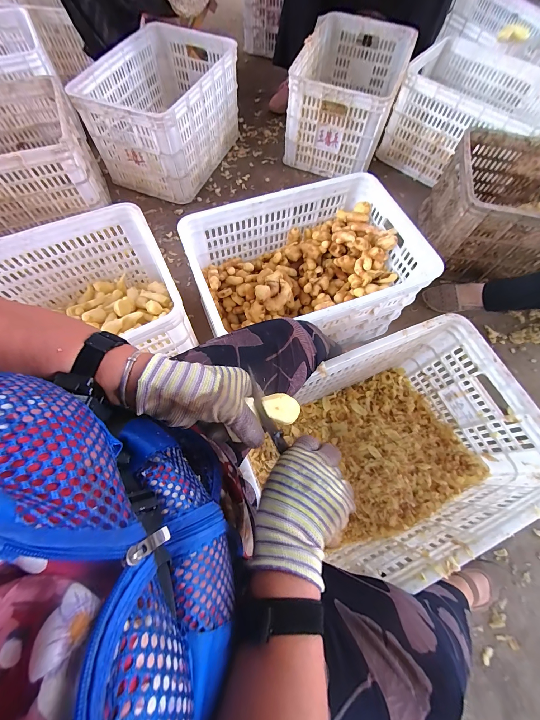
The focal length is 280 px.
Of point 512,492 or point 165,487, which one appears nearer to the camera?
point 165,487

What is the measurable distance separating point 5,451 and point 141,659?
0.412ft

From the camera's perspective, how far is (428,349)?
68.7 centimetres

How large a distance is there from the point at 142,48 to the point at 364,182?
3.187ft

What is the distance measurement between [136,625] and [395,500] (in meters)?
0.563

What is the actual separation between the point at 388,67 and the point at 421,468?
154.7cm

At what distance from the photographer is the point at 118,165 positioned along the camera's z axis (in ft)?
3.247

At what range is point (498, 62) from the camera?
1050 mm

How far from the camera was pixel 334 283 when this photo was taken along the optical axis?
0.825 m

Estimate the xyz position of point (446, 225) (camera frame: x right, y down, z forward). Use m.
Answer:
(0.528, -0.404, 0.855)

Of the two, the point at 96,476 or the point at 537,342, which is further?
the point at 537,342

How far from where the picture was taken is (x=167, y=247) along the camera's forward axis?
96.4 centimetres

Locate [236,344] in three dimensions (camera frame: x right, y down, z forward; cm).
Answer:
(-5.3, -2.4, 43.3)

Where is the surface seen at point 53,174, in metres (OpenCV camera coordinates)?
(-0.601, -0.514, 0.770)

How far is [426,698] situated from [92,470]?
0.403m

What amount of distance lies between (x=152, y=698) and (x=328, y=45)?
1805 millimetres

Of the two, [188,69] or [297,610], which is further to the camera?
[188,69]

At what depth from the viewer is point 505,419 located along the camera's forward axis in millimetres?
559

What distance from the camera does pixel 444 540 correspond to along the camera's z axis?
47.1 centimetres

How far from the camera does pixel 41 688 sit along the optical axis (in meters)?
0.105

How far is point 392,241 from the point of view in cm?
70.7

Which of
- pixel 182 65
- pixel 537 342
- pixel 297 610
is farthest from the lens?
pixel 182 65

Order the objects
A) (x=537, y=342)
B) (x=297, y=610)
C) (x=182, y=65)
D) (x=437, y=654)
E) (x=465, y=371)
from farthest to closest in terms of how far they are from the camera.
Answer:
1. (x=182, y=65)
2. (x=537, y=342)
3. (x=465, y=371)
4. (x=437, y=654)
5. (x=297, y=610)
